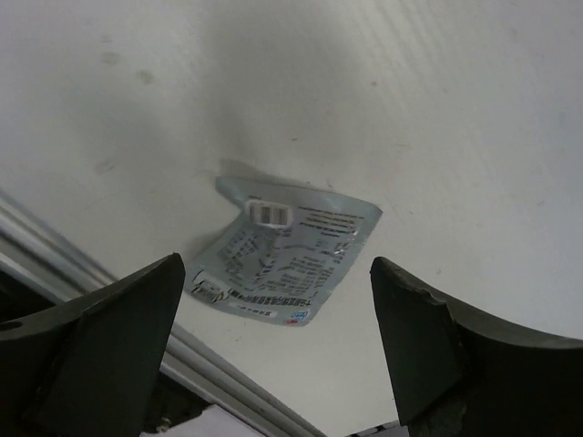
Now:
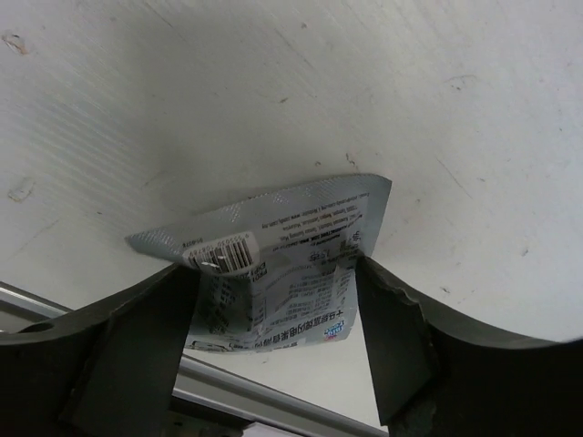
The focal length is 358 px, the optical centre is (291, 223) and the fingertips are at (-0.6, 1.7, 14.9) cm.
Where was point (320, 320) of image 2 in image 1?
[294, 301]
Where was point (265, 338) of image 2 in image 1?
[256, 294]
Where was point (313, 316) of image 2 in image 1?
[292, 295]
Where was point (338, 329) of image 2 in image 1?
[301, 317]
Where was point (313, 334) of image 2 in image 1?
[283, 312]
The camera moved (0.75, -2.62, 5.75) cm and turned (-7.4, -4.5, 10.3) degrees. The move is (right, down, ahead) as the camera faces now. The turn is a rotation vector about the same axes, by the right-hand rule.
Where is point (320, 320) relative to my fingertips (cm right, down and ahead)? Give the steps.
Same point in image 1: (294, 301)
Lens distortion: small
With the camera's turn undone = (294, 301) rotated by (7.4, 4.5, -10.3) degrees = (331, 250)
Disparity in y = 250 − 320 = -70 px
Pixels from centre = 250 − 223 = 27 px
Depth = (focal length × move down − pixels from centre × move ahead) ÷ disparity = (358 × (-2.62) − 27 × 5.75) ÷ (-70) = (-937.96 − 155.25) ÷ (-70) = -1093.21 ÷ (-70) = 15.6 cm
Right of the camera = (x − centre x) × depth ÷ focal length = (320 − 291) × 15.6 ÷ 358 = 1.3 cm
Down from the camera = (y − centre y) × depth ÷ focal length = (320 − 223) × 15.6 ÷ 358 = 4.2 cm
Offset = (right, down, depth) − fingertips = (1.3, 4.2, 15.6) − (-0.6, 1.7, 14.9) = (1.9, 2.5, 0.7) cm
Would the fingertips close on that exact spot? no
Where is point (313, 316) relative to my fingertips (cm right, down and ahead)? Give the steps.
Same point in image 1: (292, 295)
Lens distortion: small
With the camera's turn undone = (292, 295) rotated by (7.4, 4.5, -10.3) degrees = (328, 244)
Disparity in y = 244 − 316 = -72 px
Pixels from centre = 244 − 223 = 21 px
Depth = (focal length × move down − pixels from centre × move ahead) ÷ disparity = (358 × (-2.62) − 21 × 5.75) ÷ (-72) = (-937.96 − 120.75) ÷ (-72) = -1058.71 ÷ (-72) = 14.7 cm
Right of the camera = (x − centre x) × depth ÷ focal length = (313 − 291) × 14.7 ÷ 358 = 0.9 cm
Down from the camera = (y − centre y) × depth ÷ focal length = (316 − 223) × 14.7 ÷ 358 = 3.8 cm
Offset = (right, down, depth) − fingertips = (0.9, 3.8, 14.7) − (-0.6, 1.7, 14.9) = (1.5, 2.1, -0.2) cm
Would the fingertips close on that exact spot? maybe
